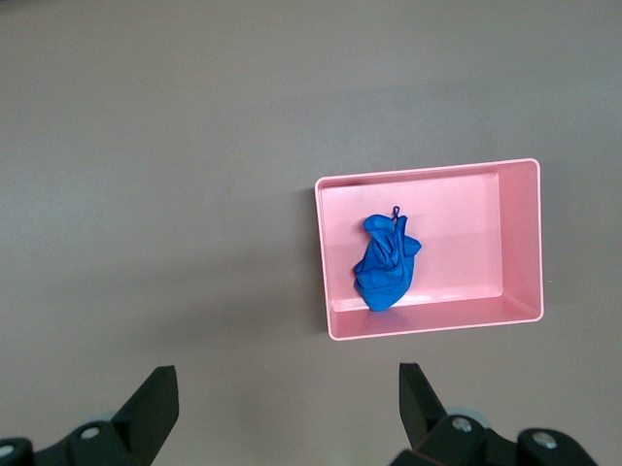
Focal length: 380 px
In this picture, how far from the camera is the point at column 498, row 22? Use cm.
59.9
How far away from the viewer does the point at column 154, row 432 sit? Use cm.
12.7
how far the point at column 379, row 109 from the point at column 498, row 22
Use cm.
23.3
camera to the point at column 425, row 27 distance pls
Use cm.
59.9
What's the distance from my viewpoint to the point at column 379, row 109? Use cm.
61.5
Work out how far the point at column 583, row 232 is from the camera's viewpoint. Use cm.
64.0
